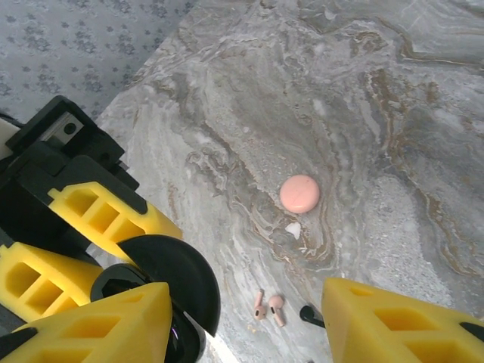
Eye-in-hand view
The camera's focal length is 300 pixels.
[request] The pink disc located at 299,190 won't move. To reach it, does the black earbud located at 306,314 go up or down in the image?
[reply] Up.
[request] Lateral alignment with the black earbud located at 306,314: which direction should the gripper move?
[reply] Right.
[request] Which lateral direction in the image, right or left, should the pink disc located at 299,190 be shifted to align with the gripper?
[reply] Left.
